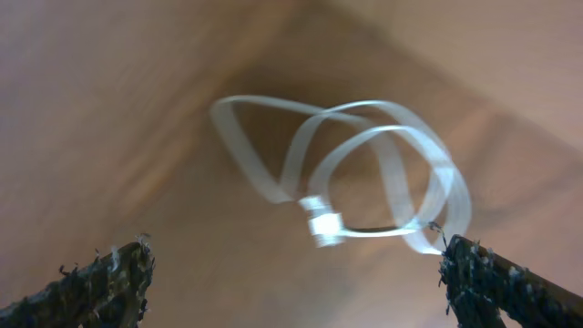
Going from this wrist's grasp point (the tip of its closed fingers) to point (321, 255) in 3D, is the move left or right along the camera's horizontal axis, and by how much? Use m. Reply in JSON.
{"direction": "right", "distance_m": 0.025}

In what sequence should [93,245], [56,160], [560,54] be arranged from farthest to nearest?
1. [56,160]
2. [93,245]
3. [560,54]

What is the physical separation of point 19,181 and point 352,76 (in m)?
0.328

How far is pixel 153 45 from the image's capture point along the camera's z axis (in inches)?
11.66

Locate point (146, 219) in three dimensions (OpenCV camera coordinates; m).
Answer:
(-0.122, 0.048, 0.252)

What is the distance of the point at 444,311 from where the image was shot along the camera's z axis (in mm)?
202

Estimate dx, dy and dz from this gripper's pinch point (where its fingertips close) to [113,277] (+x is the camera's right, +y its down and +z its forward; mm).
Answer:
(-47, -4, -16)

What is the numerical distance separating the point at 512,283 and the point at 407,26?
23.6 cm

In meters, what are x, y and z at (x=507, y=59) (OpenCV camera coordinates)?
(0.162, -0.076, 0.216)

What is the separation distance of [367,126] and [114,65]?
0.845 feet

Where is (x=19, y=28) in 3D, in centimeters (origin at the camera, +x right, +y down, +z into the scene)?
(-30.3, -15.1, 33.0)

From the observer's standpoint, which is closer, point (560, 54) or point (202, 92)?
point (560, 54)

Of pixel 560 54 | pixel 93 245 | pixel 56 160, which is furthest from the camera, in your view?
pixel 56 160

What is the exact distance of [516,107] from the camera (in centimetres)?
22.4

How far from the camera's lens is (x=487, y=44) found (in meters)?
0.219

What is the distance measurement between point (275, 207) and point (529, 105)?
207 millimetres

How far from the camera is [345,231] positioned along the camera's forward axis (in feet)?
0.736

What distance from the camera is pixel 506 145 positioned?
0.222 metres

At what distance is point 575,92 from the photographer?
202mm

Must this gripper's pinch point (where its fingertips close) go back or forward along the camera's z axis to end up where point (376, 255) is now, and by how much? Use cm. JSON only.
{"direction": "forward", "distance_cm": 12.2}

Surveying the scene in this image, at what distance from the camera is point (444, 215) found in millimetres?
216

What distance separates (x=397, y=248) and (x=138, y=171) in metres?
0.227

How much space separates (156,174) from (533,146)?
30.4 cm

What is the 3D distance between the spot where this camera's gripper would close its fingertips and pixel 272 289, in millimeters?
142

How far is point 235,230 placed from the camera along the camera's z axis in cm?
23.8

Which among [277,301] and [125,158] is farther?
[125,158]

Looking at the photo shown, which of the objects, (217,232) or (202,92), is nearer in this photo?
(217,232)
